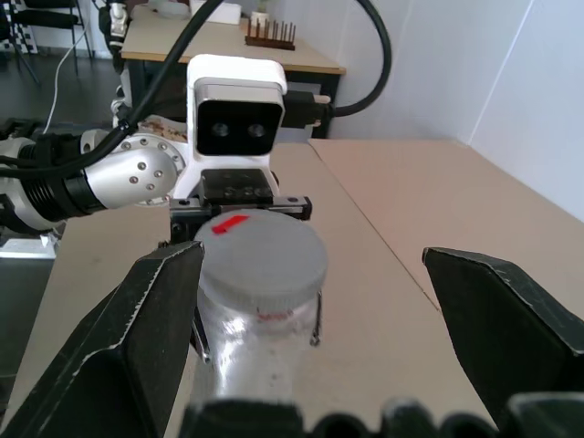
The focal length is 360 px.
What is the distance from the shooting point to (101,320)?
0.062m

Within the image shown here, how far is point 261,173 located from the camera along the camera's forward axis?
0.203m

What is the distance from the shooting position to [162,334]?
7.1 centimetres

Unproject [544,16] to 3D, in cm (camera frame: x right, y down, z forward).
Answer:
(47.0, -37.4, 66.0)

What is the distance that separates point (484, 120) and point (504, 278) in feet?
2.794

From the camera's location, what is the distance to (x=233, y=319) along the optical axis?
114 millimetres

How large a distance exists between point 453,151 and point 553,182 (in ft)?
0.713

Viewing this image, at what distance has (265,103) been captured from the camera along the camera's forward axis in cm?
17.0

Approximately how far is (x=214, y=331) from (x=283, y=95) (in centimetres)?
12.2

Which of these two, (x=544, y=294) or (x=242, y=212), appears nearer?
(x=544, y=294)

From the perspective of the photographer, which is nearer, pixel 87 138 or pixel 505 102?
pixel 87 138

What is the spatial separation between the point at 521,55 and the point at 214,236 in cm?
81.9

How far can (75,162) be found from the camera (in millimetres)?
214

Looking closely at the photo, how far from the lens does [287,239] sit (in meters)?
0.135

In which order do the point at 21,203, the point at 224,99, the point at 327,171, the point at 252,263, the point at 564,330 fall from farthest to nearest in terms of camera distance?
the point at 327,171, the point at 21,203, the point at 224,99, the point at 252,263, the point at 564,330

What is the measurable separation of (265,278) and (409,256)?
398 millimetres

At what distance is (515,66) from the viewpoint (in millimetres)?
718

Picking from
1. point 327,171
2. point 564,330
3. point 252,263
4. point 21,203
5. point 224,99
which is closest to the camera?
point 564,330

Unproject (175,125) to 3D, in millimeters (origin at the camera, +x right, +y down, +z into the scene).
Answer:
(-80, -67, 255)

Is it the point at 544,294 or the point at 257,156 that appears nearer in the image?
the point at 544,294

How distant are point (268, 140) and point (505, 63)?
2.509 ft

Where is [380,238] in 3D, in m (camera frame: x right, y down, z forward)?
(0.127, 0.026, 0.500)

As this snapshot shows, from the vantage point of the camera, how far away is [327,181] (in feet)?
2.017
